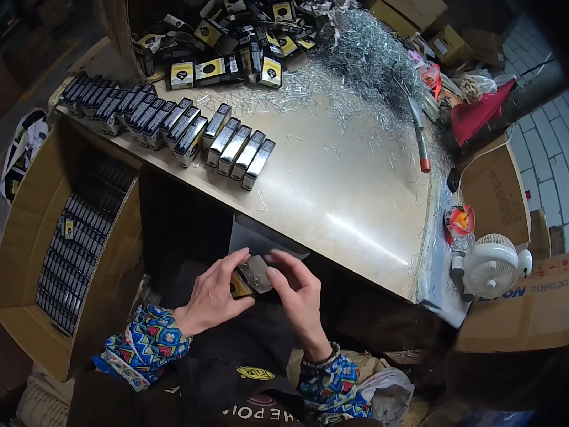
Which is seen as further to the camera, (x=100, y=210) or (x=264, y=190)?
(x=100, y=210)

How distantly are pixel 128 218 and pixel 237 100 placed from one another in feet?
1.067

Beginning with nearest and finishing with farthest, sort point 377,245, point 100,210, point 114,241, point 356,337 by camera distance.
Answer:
point 114,241, point 377,245, point 100,210, point 356,337

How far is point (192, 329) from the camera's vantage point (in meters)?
0.278

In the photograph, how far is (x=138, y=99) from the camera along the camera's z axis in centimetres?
27.0

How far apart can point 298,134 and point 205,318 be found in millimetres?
369

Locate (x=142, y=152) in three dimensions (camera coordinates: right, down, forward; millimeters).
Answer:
(-244, -109, 310)

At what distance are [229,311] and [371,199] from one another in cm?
35.2

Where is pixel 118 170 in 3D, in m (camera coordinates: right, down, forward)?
(-0.453, -0.123, 0.468)

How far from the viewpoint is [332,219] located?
399 millimetres

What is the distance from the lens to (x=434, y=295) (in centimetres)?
44.8

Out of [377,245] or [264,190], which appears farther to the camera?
[377,245]

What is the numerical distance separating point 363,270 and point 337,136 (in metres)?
0.283

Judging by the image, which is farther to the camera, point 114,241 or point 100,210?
point 100,210

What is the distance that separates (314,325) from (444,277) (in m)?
0.480

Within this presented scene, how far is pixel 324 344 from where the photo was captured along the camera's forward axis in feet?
0.958

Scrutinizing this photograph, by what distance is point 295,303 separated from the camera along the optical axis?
0.925 feet

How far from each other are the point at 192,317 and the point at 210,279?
0.069 m

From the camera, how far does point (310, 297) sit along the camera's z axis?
11.54 inches

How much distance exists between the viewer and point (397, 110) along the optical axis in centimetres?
55.4

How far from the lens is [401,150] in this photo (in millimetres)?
517

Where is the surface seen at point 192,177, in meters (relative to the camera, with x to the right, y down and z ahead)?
(-0.149, -0.061, 0.332)

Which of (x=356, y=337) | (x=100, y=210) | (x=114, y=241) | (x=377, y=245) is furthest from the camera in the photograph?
(x=356, y=337)
